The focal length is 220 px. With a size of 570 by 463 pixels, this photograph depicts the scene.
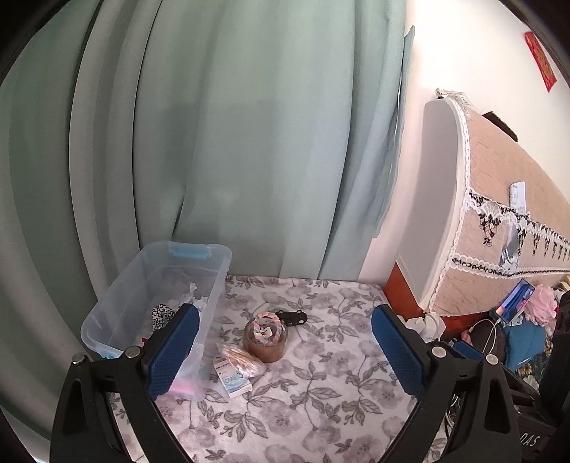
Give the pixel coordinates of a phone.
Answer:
[515, 301]

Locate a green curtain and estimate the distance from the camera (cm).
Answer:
(232, 142), 37.8 cm

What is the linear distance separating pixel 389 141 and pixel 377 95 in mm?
103

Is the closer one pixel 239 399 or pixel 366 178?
pixel 239 399

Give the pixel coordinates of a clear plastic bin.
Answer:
(118, 306)

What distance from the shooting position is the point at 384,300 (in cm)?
55.7

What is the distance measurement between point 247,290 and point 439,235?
18.91 inches

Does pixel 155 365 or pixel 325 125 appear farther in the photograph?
pixel 325 125

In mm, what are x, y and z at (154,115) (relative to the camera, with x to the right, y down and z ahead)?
(-253, -257, 323)

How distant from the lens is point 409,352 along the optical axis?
0.224ft

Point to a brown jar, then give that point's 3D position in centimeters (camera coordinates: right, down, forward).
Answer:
(268, 354), at (-2.6, 20.0, 36.8)

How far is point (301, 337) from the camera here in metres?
0.442

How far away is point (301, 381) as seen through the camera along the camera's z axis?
1.139ft

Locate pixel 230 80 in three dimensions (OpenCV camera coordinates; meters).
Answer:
(-0.096, -0.300, 0.309)

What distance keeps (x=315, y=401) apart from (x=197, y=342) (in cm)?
23.4

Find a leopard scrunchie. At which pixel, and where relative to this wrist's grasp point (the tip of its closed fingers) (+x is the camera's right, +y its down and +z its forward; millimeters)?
(162, 313), offset (-259, 113, 275)

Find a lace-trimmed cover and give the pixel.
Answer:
[499, 199]

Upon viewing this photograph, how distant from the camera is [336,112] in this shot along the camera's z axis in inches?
13.99

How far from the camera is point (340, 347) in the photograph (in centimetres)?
42.1

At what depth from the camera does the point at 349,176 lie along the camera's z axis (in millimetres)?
443

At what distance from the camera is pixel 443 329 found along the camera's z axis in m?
0.361

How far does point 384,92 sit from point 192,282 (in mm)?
586
